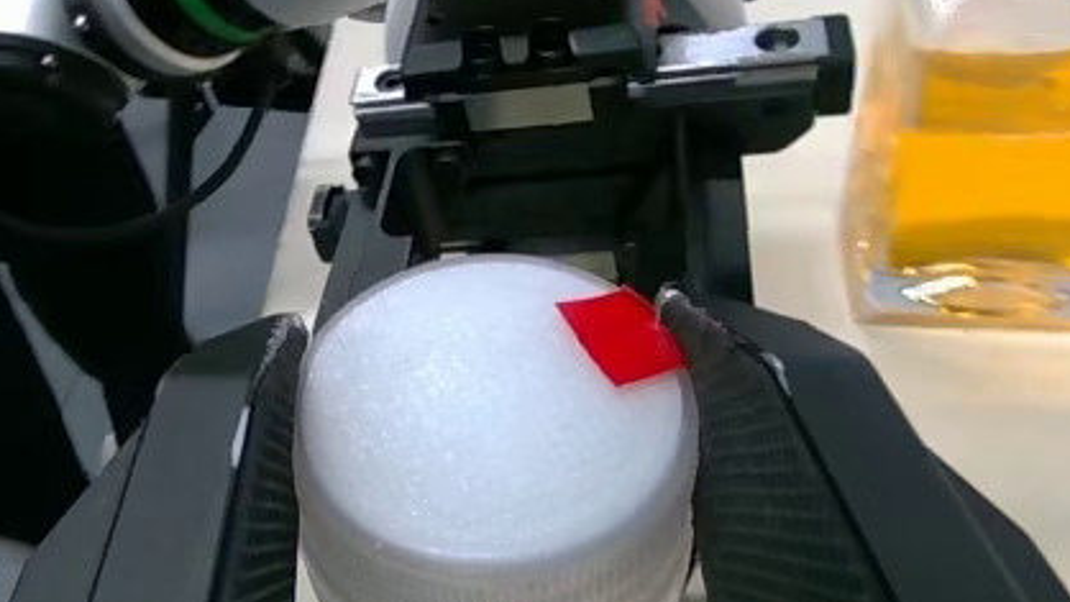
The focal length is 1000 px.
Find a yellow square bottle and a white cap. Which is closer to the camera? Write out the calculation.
Yellow square bottle: pixel (1030, 162), depth ≈ 28.1 cm
White cap: pixel (495, 495), depth ≈ 8.1 cm
Comparison: 8.1 < 28.1
Closer: white cap
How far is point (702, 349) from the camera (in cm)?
8.8
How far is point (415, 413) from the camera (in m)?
0.088
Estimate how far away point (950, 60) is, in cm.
27.1
